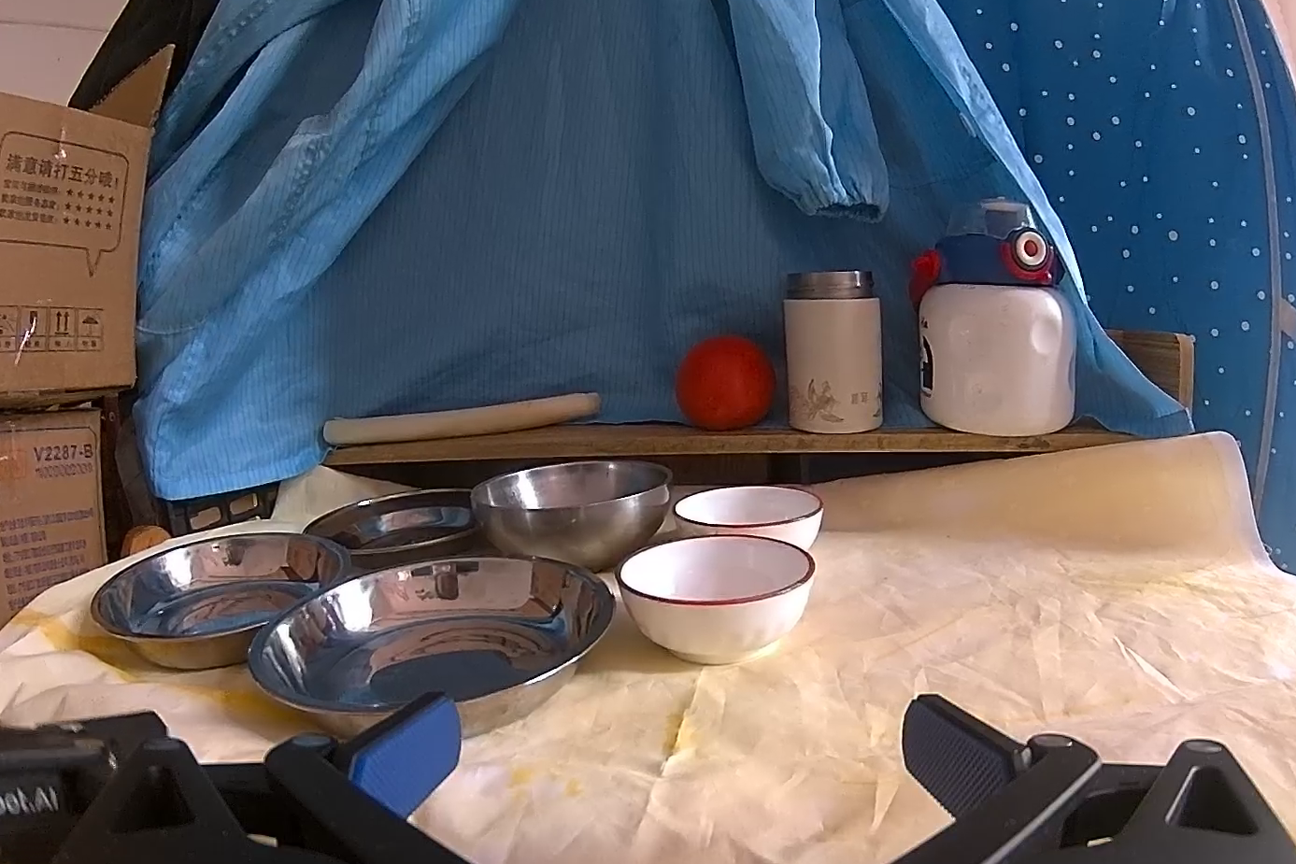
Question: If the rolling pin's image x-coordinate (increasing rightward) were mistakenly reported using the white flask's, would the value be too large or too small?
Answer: Too large.

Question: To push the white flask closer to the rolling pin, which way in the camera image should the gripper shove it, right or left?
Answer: Left.

